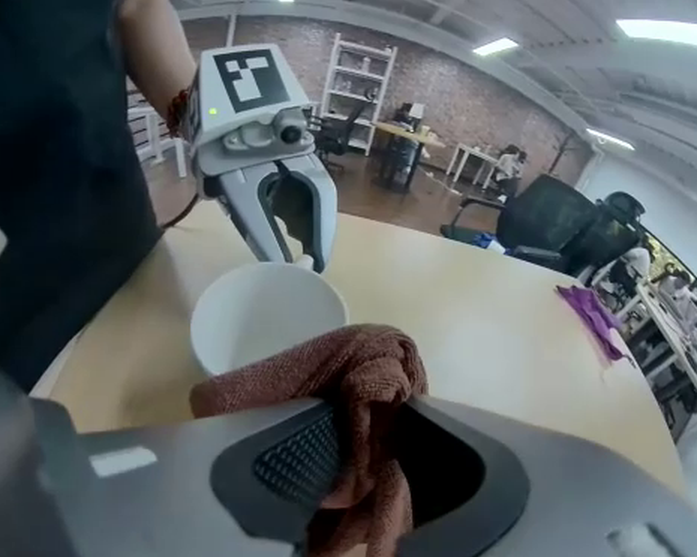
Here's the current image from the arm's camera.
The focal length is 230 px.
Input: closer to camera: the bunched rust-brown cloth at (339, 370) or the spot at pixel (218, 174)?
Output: The bunched rust-brown cloth at (339, 370).
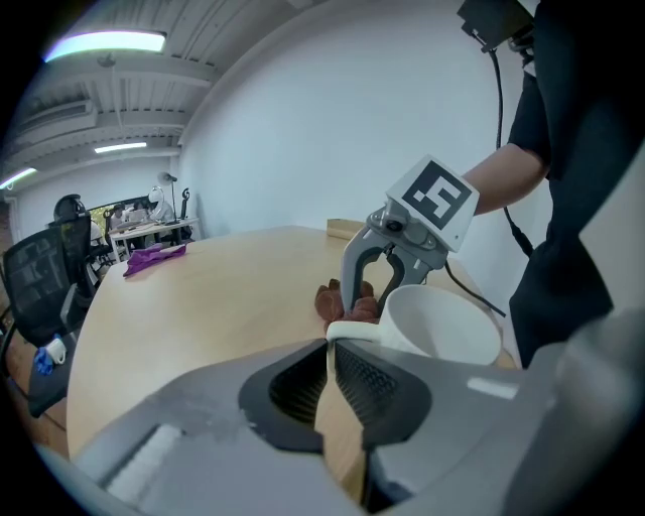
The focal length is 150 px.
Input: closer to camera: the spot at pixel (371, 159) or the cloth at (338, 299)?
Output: The cloth at (338, 299).
